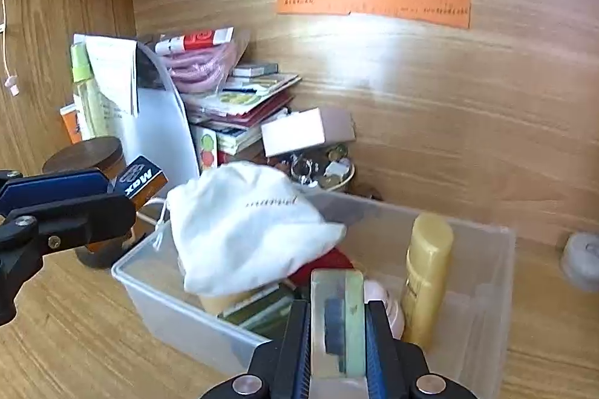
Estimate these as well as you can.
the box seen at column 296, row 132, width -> 36 mm
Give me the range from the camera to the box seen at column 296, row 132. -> 354 mm
